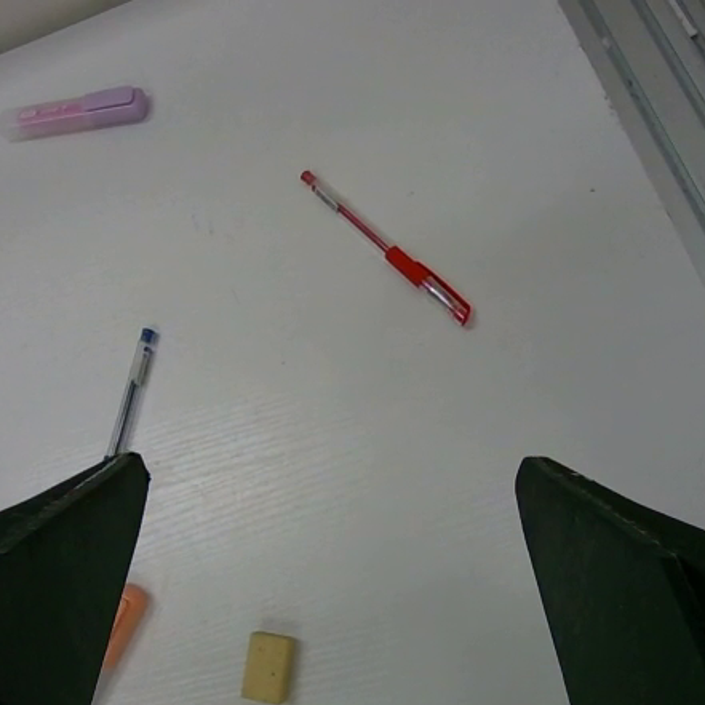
Prompt: If you average the pixel positions of the blue pen at column 146, row 347 and the red pen at column 416, row 272, is the result to the right or left of the blue pen at column 146, row 347?
Response: right

Prompt: Were the blue pen at column 146, row 347 swapped with the red pen at column 416, row 272, would the blue pen at column 146, row 347 move toward the left side of the frame?
Response: no

